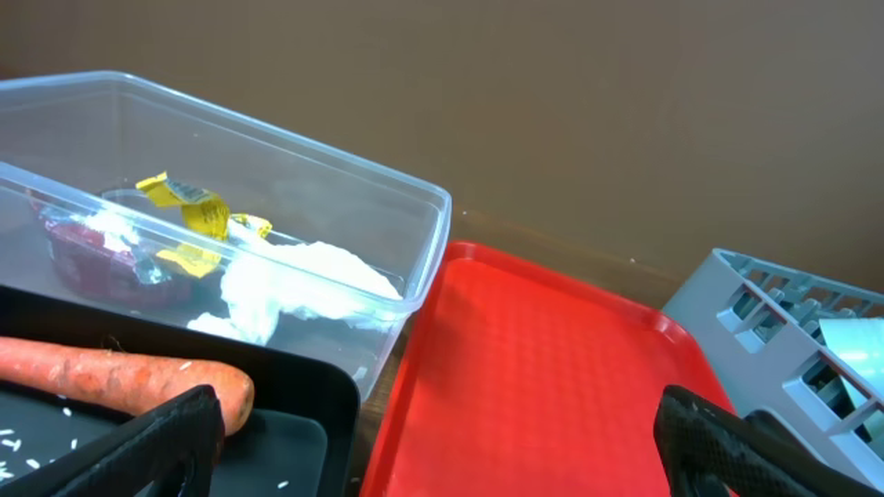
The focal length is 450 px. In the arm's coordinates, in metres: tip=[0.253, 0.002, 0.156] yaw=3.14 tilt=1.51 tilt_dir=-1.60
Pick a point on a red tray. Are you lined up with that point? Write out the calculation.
Red tray: at (542, 363)
Going straight down, the gripper lands: below the image
Offset right in the image ≈ 0.151 m
Offset up in the image ≈ 0.224 m
Image right, in the arm's axes = (cos(yaw), sin(yaw)) = (cos(3.14), sin(3.14)) = (-1.000, 0.002)
Image up, in the arm's axes = (-sin(yaw), cos(yaw)) = (-0.002, -1.000)
Move = offset right * image right + offset up * image up = 0.151 * (-1.000, 0.002) + 0.224 * (-0.002, -1.000) = (-0.151, -0.224) m
New position = tip + move = (0.253, 0.002) + (-0.151, -0.224) = (0.102, -0.222) m
Distance to move = sqrt((-0.151)^2 + (-0.224)^2) = 0.270 m
Lined up (within 0.02 m)? 0.270 >= 0.02, so no
